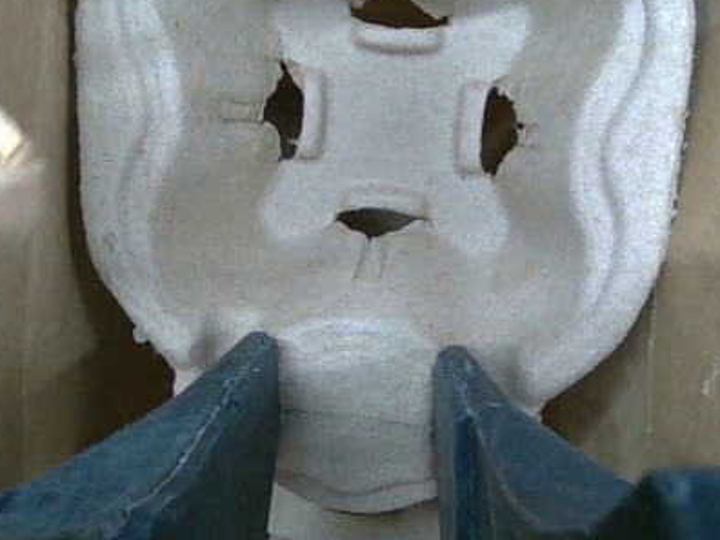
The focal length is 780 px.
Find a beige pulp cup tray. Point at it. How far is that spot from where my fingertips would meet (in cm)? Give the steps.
Where the fingertips would meet: at (355, 354), depth ≈ 14.9 cm
Beige pulp cup tray: at (388, 155), depth ≈ 17.0 cm
Ahead = object depth - fingertip depth = 17.0 - 14.9 = 2.1 cm
Right of the fingertips ≈ 0.6 cm
Down from the fingertips ≈ -4.1 cm
Distance = √(ahead² + right² + down²) = √(2.1² + 0.6² + (-4.1)²) = 4.6 cm
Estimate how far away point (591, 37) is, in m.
0.136
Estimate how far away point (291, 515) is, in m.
0.168
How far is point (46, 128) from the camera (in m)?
0.132
